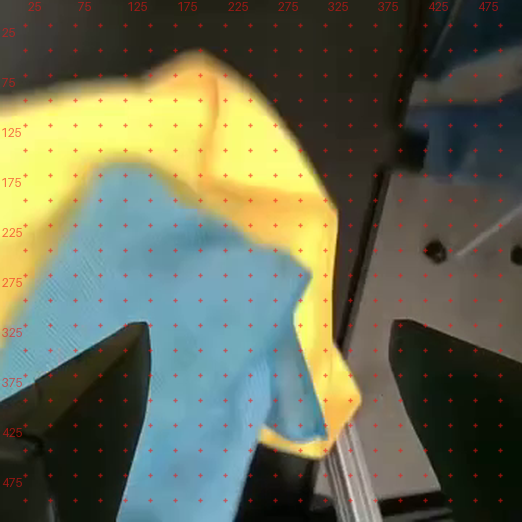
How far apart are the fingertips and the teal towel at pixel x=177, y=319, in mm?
103 mm
